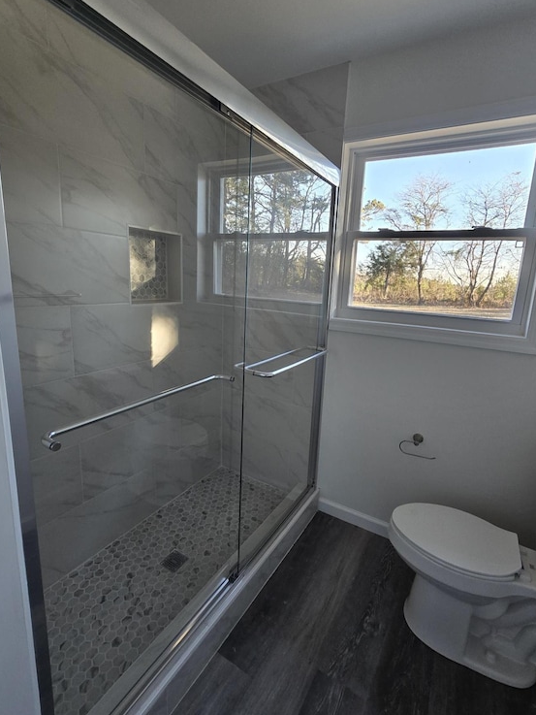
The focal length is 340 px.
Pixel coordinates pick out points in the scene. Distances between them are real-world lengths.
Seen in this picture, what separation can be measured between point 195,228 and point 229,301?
459 mm

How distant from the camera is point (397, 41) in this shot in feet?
4.55

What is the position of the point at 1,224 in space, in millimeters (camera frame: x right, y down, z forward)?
(-439, -221, 577)

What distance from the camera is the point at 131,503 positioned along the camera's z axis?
1910 millimetres

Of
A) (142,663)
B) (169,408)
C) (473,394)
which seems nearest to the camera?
(142,663)

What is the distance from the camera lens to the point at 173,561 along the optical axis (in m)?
1.71

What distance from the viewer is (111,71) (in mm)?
1419

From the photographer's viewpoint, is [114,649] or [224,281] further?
[224,281]

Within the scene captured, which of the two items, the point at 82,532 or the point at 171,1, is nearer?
the point at 171,1

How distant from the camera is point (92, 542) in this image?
5.71 feet

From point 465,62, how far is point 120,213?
1.63 meters

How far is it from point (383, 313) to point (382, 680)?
1.50 metres

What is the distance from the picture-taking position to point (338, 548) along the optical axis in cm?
184

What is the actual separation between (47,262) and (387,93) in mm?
1664

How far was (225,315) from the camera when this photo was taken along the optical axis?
85.0 inches

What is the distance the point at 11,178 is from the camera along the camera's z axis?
1.24 meters

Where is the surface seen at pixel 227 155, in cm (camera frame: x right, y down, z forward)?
(-22, -112, 185)

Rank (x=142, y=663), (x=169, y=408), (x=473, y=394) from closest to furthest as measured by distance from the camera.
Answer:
1. (x=142, y=663)
2. (x=473, y=394)
3. (x=169, y=408)

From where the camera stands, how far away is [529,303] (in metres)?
1.41

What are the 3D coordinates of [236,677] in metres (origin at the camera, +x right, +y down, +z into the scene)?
(-0.11, 1.14, 1.27)

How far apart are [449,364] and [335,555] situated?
1.14m

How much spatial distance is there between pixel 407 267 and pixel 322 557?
1.55m

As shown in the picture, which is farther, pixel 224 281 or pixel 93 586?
pixel 224 281
